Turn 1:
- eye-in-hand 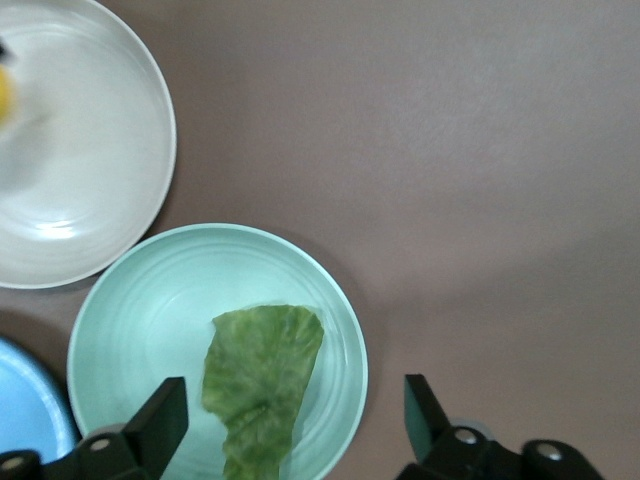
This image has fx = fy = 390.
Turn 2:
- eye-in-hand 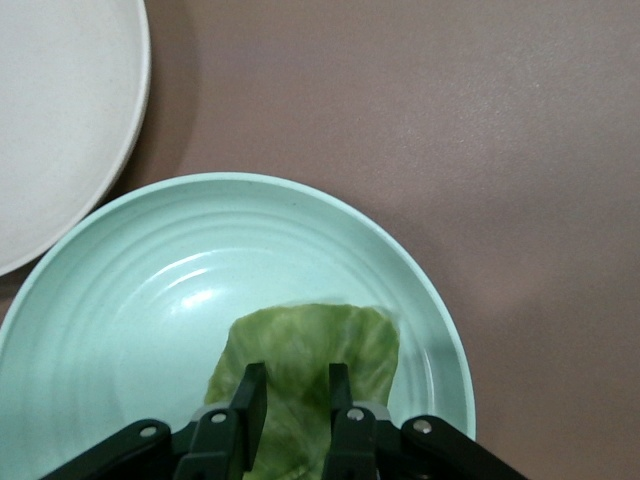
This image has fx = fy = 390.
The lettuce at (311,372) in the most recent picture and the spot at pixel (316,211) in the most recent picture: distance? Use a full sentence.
Taking depth into account, the lettuce at (311,372) in the most recent picture and the spot at pixel (316,211) in the most recent picture are 6.4cm apart.

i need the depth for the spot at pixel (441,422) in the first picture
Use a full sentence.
The spot at pixel (441,422) in the first picture is at a depth of 11.5cm.

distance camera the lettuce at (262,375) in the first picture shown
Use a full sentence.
The lettuce at (262,375) in the first picture shown lies at roughly 25.0cm from the camera.

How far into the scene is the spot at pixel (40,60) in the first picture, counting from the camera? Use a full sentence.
Looking through the camera, the spot at pixel (40,60) in the first picture is about 25.3cm away.

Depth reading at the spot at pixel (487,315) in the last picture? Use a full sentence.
The spot at pixel (487,315) in the last picture appears at a camera distance of 17.0cm.

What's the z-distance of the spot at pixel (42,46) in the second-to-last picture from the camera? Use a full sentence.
The spot at pixel (42,46) in the second-to-last picture has a depth from the camera of 25.2cm.

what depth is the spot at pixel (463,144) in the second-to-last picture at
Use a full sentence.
Relative to the camera, the spot at pixel (463,144) in the second-to-last picture sits at a depth of 26.2cm.

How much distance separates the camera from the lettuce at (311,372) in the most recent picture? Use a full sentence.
Along the camera's viewing axis, the lettuce at (311,372) in the most recent picture is 15.1cm out.

